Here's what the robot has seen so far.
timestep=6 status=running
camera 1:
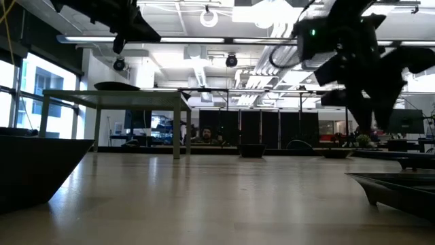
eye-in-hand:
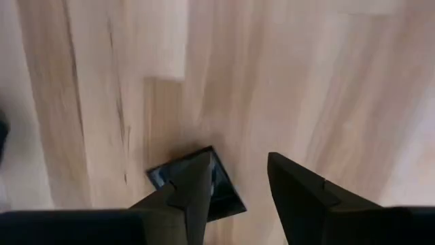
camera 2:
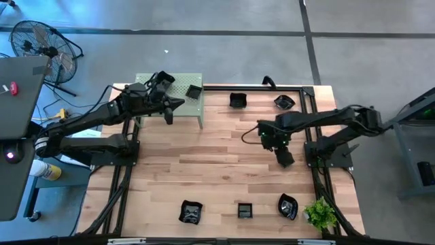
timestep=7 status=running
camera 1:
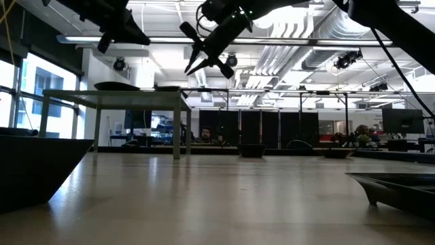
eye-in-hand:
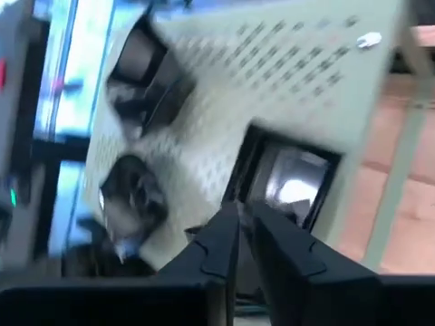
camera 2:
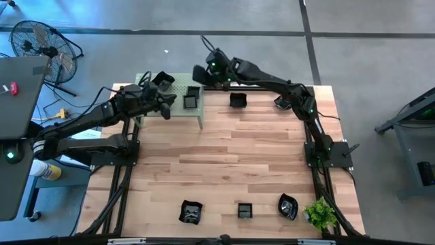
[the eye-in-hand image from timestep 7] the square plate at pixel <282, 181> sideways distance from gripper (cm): right by 2.5
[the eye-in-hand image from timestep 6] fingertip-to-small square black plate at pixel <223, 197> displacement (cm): left by 0.9, down by 6.1, forward by 4.8
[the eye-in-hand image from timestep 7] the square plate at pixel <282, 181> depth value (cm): 17.2
